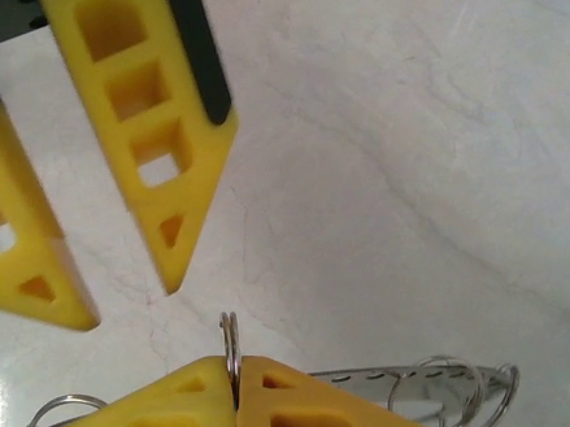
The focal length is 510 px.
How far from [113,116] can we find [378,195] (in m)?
0.34

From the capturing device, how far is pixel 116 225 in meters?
0.37

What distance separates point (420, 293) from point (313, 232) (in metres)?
0.08

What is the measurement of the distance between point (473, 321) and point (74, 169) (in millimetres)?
313

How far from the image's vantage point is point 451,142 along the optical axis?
45.2 centimetres

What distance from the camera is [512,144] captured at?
1.501 ft

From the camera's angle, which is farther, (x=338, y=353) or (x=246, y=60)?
(x=246, y=60)

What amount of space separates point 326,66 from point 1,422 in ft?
1.31

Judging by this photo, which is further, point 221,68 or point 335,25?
point 335,25

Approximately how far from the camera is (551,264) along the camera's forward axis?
38.6cm

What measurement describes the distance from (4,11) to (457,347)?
1.038 ft

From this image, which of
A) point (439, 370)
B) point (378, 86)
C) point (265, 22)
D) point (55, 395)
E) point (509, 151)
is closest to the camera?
point (55, 395)

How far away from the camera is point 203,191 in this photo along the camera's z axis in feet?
0.32

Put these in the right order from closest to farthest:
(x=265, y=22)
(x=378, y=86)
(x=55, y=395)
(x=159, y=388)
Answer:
(x=159, y=388) < (x=55, y=395) < (x=378, y=86) < (x=265, y=22)

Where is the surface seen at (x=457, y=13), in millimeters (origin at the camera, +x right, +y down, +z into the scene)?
(189, -221, 578)

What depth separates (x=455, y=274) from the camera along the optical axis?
1.221 ft

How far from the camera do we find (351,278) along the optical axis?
0.36 metres

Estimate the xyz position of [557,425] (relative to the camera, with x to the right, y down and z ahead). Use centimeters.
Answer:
(15.7, 12.2, 31.7)

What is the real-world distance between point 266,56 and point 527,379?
1.152ft

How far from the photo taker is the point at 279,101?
465 millimetres

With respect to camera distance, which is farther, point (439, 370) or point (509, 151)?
point (509, 151)

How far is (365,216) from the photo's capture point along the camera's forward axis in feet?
1.30

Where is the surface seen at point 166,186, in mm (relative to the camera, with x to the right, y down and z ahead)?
(-22, -5, 93)
